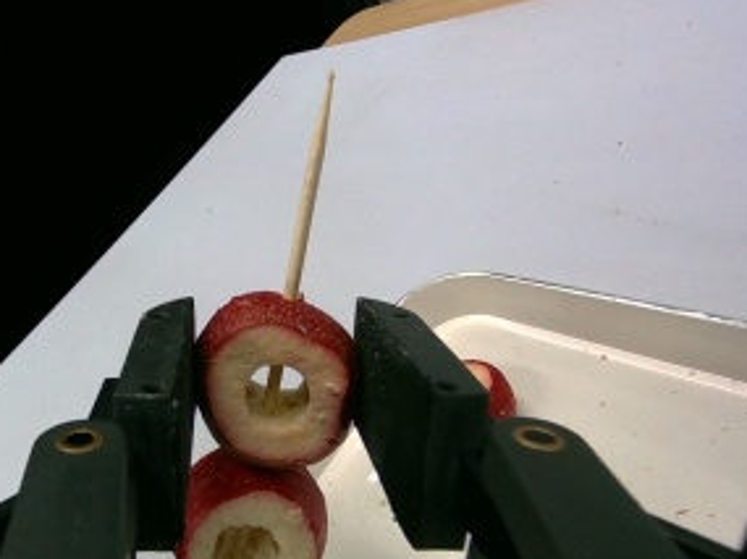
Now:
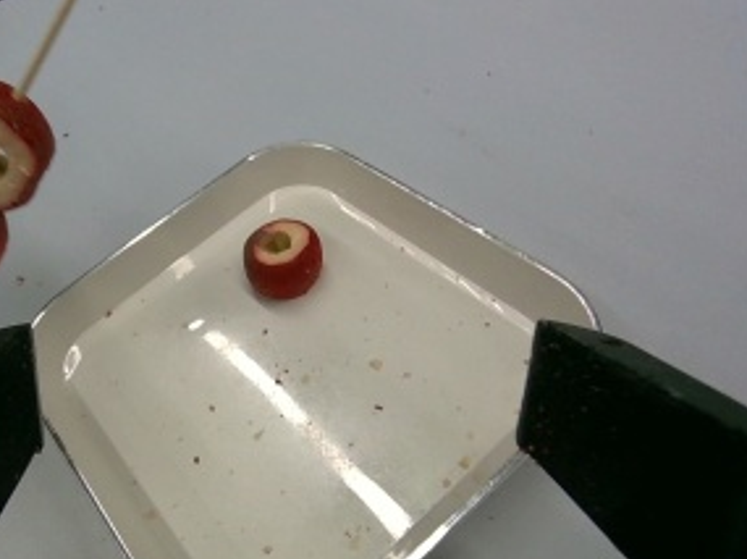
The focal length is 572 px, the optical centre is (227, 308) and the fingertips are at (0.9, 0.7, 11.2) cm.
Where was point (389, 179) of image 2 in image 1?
[557, 288]
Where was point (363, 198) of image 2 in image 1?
[532, 313]
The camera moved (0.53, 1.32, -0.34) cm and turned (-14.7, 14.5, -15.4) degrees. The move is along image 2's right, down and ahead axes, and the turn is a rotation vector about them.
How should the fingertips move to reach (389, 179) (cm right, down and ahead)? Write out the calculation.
Match in image 1: (557, 288)
Lens distortion: small
Without the rotation = (557, 288) rotated by (14.7, -14.5, 15.4) degrees = (404, 212)
Parallax in y = 212 - 179 = 33 px
Pixels from centre = 212 - 308 = -96 px
Depth = (focal length * move down - pixels from centre * move ahead) / parallax = (572 * 1.32 - (-96) * (-0.34)) / 33 = (755.04 - 32.64) / 33 = 722.4 / 33 = 21.9 cm
Right of the camera = (x - centre x) * depth / focal length = (389 - 227) * 21.9 / 572 = 6.2 cm
Down from the camera = (y - centre y) * depth / focal length = (179 - 308) * 21.9 / 572 = -4.9 cm
Offset = (right, down, depth) - fingertips = (6.2, -4.9, 21.9) - (0.9, 0.7, 11.2) = (5.3, -5.6, 10.7) cm
Would the fingertips close on that exact spot? no
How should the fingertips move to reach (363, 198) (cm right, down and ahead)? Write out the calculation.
Match in image 1: (532, 313)
Lens distortion: small, but the point shifts too little to triangulate reliably
Depth ~ 22.4 cm
Right of the camera = (x - centre x) * depth / focal length = (363 - 227) * 22.4 / 572 = 5.3 cm
Down from the camera = (y - centre y) * depth / focal length = (198 - 308) * 22.4 / 572 = -4.3 cm
Offset = (right, down, depth) - fingertips = (5.3, -4.3, 22.4) - (0.9, 0.7, 11.2) = (4.4, -5.0, 11.2) cm
Would the fingertips close on that exact spot? no
